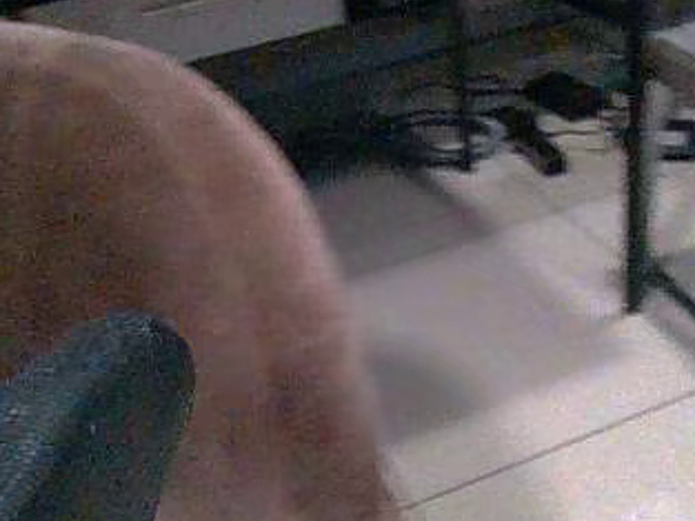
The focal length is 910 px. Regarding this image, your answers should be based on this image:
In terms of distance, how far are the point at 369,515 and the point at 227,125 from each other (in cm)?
29.7

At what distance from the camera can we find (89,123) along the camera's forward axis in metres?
0.680

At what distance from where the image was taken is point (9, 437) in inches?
2.82

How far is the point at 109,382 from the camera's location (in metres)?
0.082

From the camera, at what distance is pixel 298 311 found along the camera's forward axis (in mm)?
584

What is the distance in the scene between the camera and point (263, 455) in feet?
1.918

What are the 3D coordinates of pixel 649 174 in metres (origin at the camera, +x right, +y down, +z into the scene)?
(0.438, -0.125, 1.292)

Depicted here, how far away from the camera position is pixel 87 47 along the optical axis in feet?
2.438

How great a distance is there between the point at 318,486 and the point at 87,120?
31.9 cm

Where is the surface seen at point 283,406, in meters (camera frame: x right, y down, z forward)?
(-0.040, 0.094, 0.574)

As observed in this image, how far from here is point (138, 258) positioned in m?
0.633

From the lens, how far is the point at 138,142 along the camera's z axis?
2.157 ft

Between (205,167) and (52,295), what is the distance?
0.549 feet

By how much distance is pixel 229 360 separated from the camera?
58.4 centimetres

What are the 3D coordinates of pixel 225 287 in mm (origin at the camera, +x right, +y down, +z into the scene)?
(-79, 18, 595)
